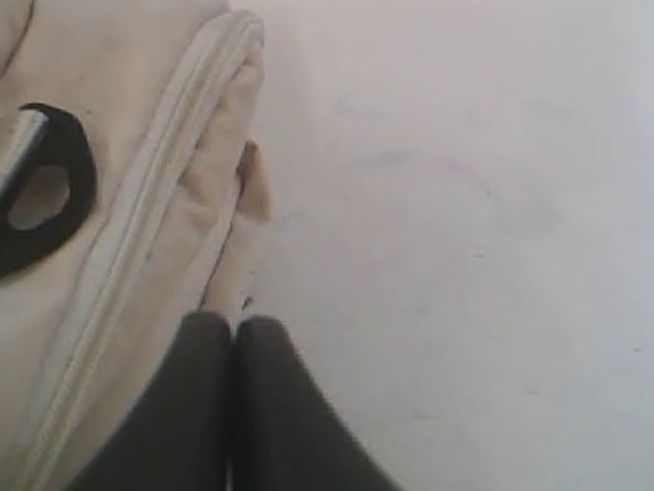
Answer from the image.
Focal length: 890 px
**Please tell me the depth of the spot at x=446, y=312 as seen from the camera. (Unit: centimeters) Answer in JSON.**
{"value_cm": 34.4}

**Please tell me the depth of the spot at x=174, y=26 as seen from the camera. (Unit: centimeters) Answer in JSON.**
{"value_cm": 25.5}

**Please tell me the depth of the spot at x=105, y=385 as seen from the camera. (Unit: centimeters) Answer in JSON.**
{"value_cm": 19.6}

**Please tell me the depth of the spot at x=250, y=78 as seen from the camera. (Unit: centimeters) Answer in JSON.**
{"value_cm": 26.3}

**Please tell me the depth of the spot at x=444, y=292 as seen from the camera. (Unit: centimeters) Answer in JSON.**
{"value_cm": 35.1}

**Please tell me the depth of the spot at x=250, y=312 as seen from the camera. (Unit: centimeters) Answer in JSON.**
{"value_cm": 35.0}

